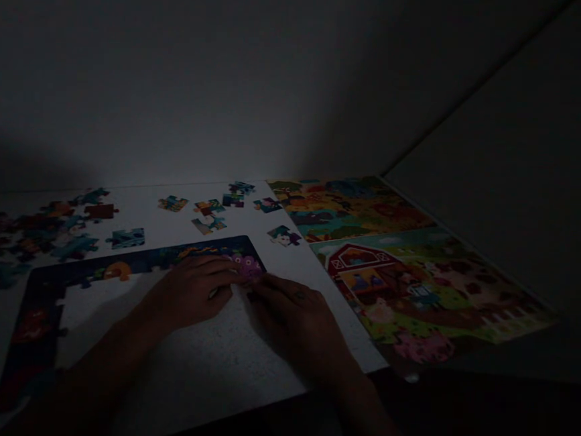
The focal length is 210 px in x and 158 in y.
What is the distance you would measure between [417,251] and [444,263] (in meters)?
0.05

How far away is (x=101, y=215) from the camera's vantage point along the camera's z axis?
29.1 centimetres

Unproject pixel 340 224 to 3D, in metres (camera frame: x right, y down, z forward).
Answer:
(0.092, 0.017, 0.452)

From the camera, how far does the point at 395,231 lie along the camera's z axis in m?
0.48

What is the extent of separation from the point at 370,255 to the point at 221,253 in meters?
0.26

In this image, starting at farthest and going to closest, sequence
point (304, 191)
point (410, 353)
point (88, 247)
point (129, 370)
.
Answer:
point (304, 191)
point (410, 353)
point (88, 247)
point (129, 370)

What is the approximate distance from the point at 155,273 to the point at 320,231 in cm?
29.9

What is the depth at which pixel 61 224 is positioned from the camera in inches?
10.12

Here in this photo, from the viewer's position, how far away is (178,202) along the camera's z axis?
0.37 m

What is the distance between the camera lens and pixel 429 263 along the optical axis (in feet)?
1.45

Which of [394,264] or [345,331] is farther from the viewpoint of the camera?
[394,264]

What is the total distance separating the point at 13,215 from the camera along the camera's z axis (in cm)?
24.2

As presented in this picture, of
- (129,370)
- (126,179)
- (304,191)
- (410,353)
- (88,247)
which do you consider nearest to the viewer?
(129,370)

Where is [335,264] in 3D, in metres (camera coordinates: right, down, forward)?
(0.069, 0.101, 0.367)

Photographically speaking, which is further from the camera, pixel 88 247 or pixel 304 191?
pixel 304 191

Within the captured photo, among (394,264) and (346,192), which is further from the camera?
(346,192)

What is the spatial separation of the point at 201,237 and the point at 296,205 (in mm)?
220

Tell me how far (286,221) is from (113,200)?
1.092 feet

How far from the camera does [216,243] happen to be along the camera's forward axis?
32.4 centimetres

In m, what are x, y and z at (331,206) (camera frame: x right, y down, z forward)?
(0.081, -0.031, 0.490)

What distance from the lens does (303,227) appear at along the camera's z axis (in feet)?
1.35

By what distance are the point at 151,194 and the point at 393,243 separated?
0.48 m

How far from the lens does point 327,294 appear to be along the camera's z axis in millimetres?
317
